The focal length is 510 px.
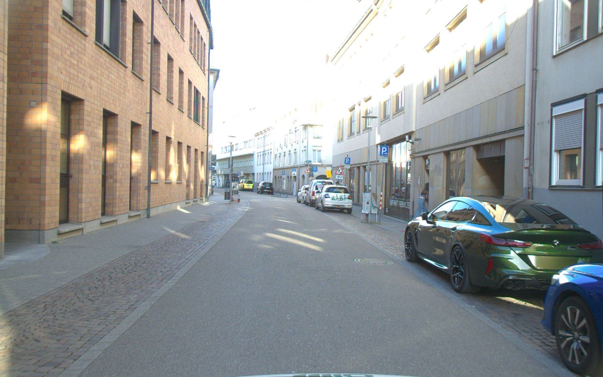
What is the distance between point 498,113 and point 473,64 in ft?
9.06

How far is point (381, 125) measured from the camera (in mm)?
30121

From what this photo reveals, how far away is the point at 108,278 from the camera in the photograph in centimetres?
826

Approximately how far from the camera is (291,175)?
220 ft

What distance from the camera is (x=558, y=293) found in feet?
16.0

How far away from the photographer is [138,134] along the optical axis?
19573 millimetres

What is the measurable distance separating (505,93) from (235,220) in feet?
35.7

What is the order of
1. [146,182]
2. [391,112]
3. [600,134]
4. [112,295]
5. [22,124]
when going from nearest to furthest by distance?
[112,295] < [600,134] < [22,124] < [146,182] < [391,112]

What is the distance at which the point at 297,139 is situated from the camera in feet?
208

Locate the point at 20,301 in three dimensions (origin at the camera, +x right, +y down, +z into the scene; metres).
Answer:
(-3.70, 1.43, 6.56)

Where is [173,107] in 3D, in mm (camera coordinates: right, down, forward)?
(-6689, -3735, 25473)

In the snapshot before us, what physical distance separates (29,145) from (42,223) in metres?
1.69

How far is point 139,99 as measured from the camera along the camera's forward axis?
18.9m

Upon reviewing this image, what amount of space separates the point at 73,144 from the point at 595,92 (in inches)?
485

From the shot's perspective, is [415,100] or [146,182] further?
[415,100]

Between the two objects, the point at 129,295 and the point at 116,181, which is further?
the point at 116,181

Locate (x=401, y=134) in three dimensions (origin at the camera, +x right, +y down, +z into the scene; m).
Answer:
(4.94, -2.50, 26.25)

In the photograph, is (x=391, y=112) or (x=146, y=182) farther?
(x=391, y=112)

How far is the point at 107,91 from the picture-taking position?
1533cm

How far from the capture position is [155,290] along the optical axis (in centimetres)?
715

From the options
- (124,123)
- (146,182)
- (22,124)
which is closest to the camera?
(22,124)

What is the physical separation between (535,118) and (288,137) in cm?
5736

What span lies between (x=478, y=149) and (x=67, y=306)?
504 inches
